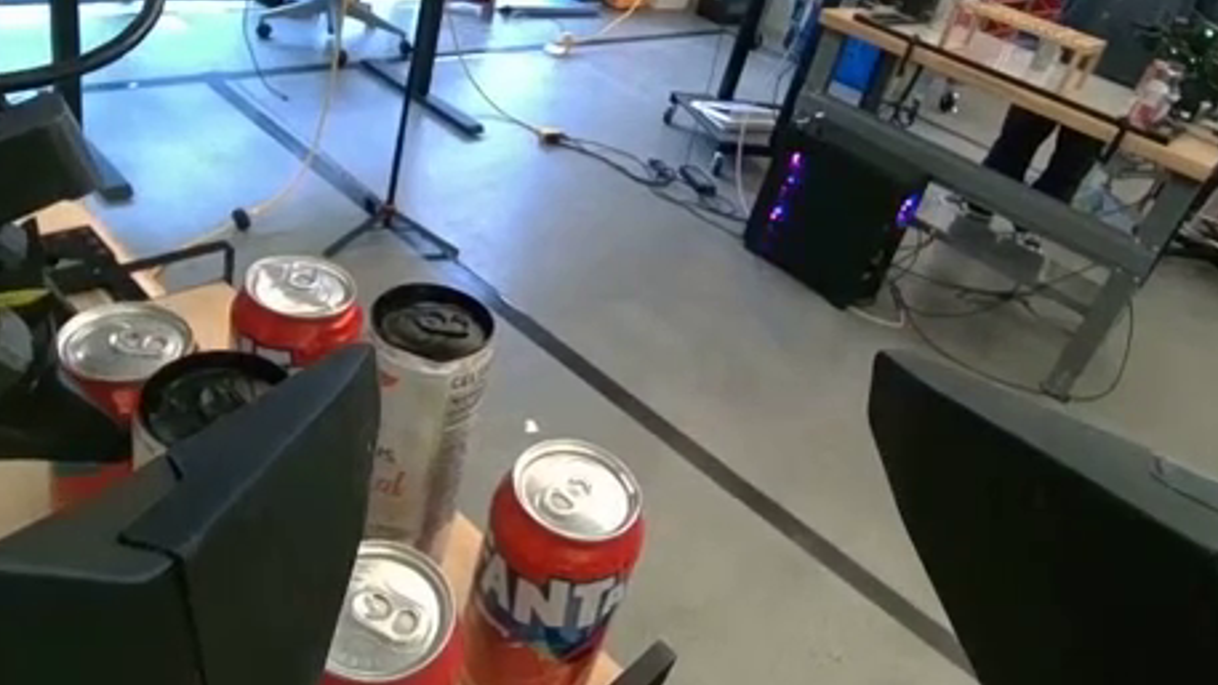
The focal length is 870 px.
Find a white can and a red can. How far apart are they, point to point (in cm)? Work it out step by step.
White can: at (433, 323), depth ≈ 37.5 cm
Red can: at (563, 542), depth ≈ 33.4 cm
Gap across the image ≈ 9.8 cm
Depth gap = 37.5 − 33.4 = 4.1 cm
Distance = √(gap across the image² + depth gap²) = √(9.8² + 4.1²) = 10.6 cm
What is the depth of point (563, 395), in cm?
221.5
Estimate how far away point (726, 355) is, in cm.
255.4
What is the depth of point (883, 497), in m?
2.15
